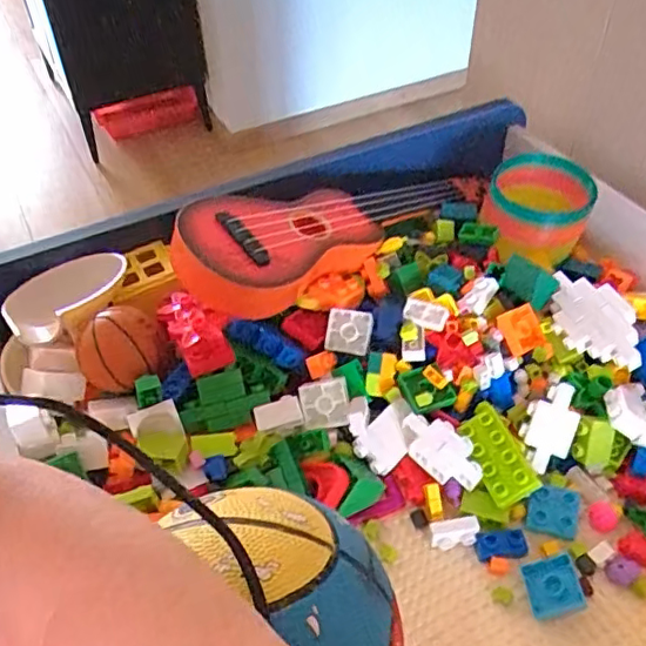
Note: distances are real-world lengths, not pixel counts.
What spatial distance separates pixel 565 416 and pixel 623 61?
2.146 ft

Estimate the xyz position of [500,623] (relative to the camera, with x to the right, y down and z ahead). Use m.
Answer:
(0.108, 0.182, 0.409)

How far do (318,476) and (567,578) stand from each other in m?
0.166

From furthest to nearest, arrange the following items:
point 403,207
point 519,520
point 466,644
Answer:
point 403,207 > point 519,520 > point 466,644

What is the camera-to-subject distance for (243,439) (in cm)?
46.6

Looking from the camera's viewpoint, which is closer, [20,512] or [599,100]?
[20,512]

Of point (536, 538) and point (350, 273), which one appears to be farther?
point (350, 273)

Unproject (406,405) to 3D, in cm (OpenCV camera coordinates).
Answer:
(6.1, 6.0, 49.0)

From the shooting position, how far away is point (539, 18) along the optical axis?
829mm

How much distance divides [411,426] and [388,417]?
0.022 meters

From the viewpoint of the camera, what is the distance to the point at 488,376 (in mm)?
491

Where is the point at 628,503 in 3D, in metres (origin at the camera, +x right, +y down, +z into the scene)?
(0.209, 0.123, 0.459)

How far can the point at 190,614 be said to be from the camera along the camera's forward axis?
0.721 ft

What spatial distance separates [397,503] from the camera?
468 millimetres

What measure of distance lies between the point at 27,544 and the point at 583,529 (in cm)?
35.2

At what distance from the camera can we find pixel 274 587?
278 millimetres

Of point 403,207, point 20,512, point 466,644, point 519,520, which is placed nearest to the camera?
point 20,512

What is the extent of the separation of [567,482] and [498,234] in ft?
0.702

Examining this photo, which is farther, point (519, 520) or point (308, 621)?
point (519, 520)

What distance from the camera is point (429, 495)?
1.484 feet

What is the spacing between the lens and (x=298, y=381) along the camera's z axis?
0.484 metres

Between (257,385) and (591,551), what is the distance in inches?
9.67

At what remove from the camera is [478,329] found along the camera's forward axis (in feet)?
1.667
